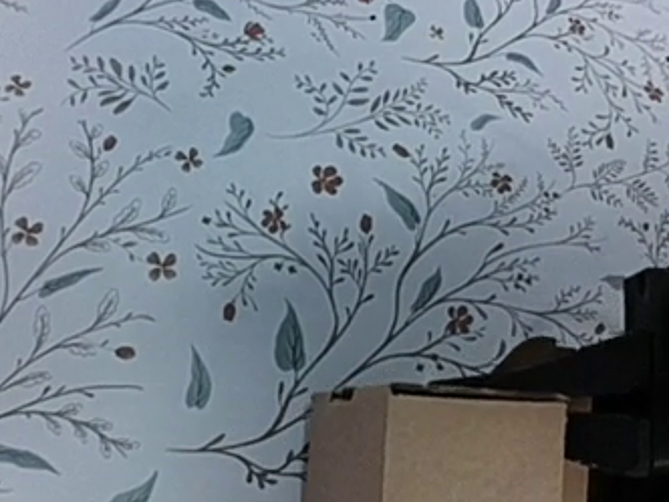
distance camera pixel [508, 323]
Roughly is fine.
Roughly 35 cm.
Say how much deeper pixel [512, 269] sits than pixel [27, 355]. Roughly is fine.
Roughly 10 cm.
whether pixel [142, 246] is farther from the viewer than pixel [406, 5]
No.
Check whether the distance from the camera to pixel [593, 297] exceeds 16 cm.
Yes.
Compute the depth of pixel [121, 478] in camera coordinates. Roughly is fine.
Roughly 26 cm.
